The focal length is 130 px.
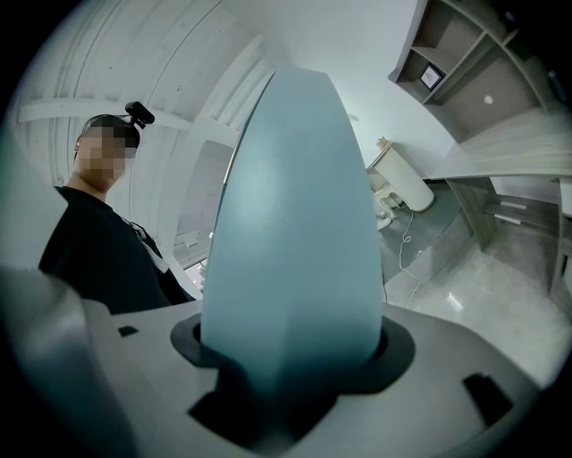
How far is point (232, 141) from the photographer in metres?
1.85

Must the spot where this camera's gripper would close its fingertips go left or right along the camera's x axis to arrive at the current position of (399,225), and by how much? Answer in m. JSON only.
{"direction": "right", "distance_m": 1.464}

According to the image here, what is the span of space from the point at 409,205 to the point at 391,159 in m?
0.60

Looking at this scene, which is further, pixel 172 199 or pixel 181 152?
pixel 172 199

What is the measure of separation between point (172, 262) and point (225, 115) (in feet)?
9.70

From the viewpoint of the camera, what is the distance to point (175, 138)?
4.098 ft

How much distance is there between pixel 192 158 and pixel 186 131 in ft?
1.24

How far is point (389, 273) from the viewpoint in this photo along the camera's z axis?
1.06 meters

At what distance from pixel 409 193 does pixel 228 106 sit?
267.1 cm

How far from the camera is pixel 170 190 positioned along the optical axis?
1.62 metres

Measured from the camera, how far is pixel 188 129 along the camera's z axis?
3.806 feet

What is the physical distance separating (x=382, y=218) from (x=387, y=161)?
1.05 m

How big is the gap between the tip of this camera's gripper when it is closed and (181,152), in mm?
2053

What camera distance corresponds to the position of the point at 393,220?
1.68 meters

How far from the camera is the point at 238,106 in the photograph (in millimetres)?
1583

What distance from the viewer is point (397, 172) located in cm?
120.1

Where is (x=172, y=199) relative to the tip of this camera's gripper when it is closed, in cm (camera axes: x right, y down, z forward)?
(-177.9, -47.9, 159.8)

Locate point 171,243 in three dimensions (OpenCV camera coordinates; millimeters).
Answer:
(-2266, 322, 2156)

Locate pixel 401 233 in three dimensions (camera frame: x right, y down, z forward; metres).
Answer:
(1.338, 0.077, 1.297)

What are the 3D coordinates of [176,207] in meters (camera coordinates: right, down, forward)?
(-1.762, -0.323, 1.791)

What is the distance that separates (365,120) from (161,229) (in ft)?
11.53

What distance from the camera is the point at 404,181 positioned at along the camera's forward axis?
119.9 centimetres
